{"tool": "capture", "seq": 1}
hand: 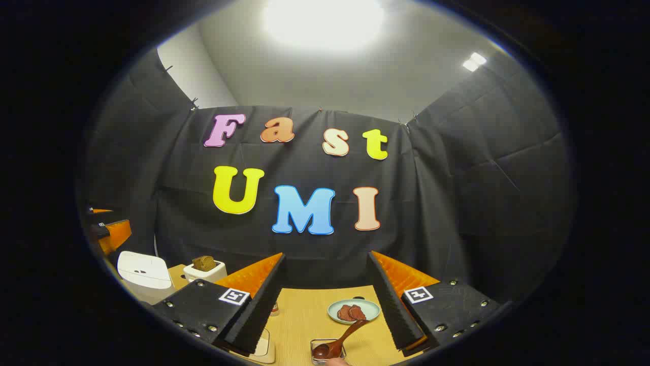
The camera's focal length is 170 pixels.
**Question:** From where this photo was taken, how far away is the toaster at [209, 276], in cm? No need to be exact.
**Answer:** 41

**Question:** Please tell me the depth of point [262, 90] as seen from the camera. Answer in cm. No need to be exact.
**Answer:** 211

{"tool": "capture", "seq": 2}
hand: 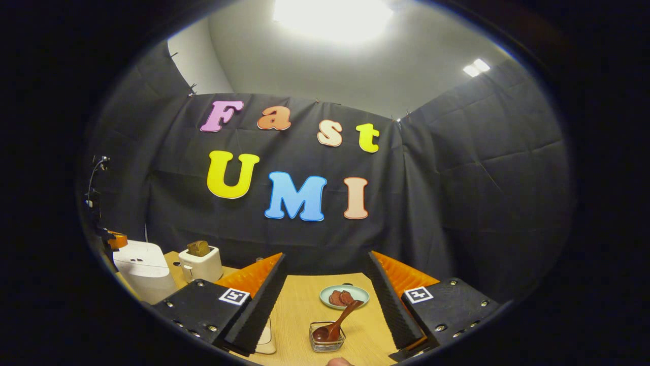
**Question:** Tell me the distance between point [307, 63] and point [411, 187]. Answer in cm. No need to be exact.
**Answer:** 225

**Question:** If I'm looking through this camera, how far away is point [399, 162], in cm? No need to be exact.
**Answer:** 117

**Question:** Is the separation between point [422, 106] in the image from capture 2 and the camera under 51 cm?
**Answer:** Nope.

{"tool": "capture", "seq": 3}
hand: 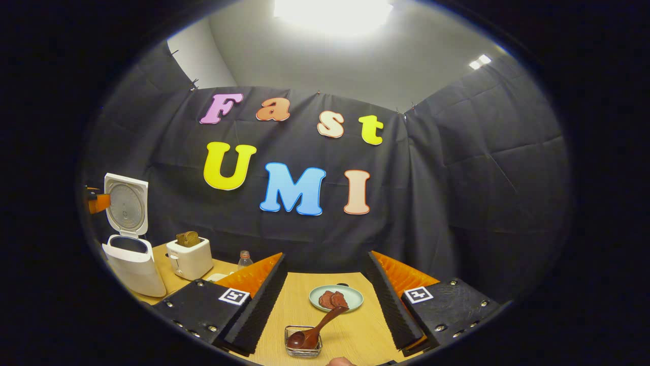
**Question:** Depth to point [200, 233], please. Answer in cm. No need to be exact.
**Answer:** 76

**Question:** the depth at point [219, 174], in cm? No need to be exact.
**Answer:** 83

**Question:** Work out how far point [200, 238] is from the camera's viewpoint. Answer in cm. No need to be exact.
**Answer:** 54

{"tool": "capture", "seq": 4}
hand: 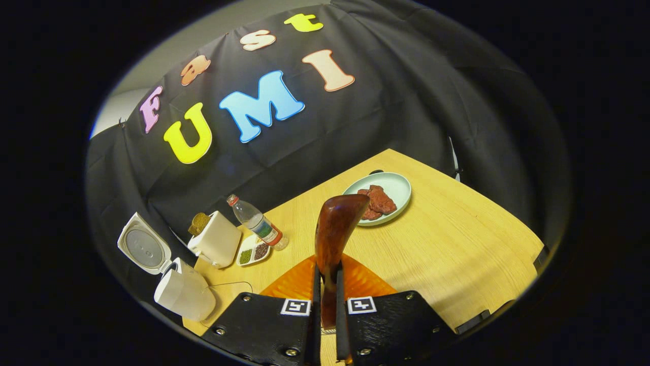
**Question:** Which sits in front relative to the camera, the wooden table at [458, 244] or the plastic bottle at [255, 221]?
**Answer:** wooden table

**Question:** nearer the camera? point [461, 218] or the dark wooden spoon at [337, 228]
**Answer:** dark wooden spoon at [337, 228]

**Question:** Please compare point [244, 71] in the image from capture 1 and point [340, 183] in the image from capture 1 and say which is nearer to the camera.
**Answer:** point [340, 183] in the image from capture 1

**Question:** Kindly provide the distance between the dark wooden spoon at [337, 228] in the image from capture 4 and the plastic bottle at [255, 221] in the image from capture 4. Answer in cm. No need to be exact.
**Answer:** 37

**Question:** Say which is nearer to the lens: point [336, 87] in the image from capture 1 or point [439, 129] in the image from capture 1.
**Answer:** point [439, 129] in the image from capture 1

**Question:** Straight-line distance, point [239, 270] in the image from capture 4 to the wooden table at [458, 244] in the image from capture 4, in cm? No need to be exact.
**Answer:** 61

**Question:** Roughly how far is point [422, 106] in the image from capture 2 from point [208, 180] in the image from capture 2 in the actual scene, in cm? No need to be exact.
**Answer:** 169

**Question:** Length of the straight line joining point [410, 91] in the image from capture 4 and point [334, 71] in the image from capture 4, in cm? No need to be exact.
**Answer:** 37

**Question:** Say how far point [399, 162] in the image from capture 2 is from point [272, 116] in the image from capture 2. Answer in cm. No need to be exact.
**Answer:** 101

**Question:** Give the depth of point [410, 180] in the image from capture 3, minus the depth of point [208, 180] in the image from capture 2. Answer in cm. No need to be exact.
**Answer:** 19

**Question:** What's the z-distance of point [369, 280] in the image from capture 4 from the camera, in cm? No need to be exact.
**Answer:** 9

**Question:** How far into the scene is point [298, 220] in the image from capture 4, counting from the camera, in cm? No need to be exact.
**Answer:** 53

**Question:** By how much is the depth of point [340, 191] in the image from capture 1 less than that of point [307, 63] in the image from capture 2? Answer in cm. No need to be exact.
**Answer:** 69

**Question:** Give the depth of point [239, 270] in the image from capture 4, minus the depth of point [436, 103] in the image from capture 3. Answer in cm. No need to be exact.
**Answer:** -42

